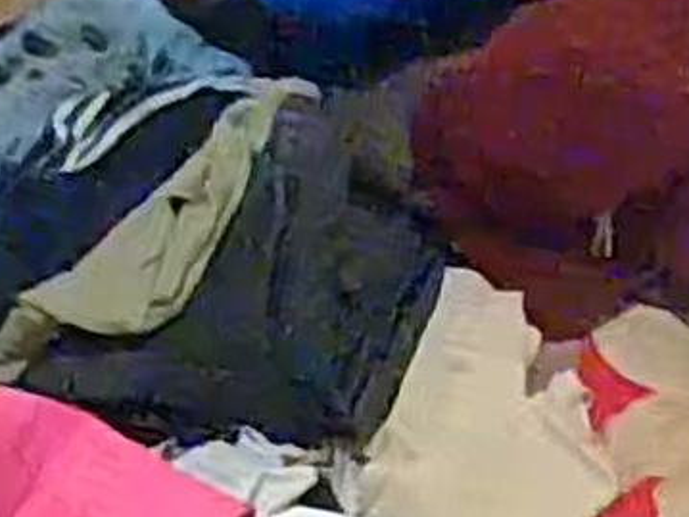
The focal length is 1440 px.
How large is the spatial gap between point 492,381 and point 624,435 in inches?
4.23

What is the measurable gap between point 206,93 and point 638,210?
1.201 feet

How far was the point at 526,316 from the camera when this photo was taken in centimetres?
112.1

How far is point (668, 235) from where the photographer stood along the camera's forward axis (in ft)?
3.74

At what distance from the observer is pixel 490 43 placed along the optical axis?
50.25 inches

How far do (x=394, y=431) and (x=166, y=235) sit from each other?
8.67 inches

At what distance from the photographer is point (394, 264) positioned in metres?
1.11

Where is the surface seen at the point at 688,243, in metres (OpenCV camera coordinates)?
(0.272, -0.012, 1.132)

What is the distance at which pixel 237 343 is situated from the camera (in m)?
1.05

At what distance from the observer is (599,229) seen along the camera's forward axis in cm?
115.1

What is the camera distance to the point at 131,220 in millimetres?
1077

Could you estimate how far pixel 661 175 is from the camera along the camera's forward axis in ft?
3.84

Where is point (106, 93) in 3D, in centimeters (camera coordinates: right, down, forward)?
(-19.8, -13.8, 122.8)

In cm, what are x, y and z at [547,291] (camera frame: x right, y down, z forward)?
(16.1, 2.6, 112.9)

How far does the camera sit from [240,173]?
1116 mm

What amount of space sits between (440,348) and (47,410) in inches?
14.20
